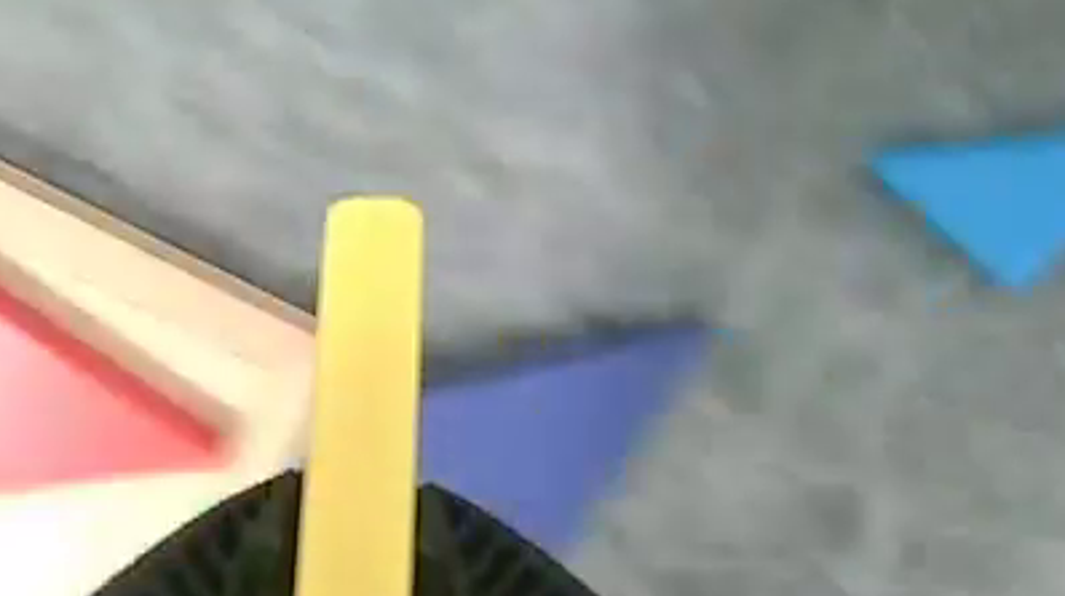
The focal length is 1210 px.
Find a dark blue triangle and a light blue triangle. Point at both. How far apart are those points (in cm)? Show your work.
Dark blue triangle: pixel (560, 423), depth ~ 20.4 cm
Light blue triangle: pixel (1020, 191), depth ~ 19.2 cm
Difference in the image plane ~ 8.0 cm
Depth difference = 20.4 - 19.2 = 1.2 cm
Distance = sqrt(difference in the image plane**2 + depth difference**2) = sqrt(8.0**2 + 1.2**2) = 8.1 cm
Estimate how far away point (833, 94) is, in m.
0.196
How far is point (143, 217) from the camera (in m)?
0.205
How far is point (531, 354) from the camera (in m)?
0.208
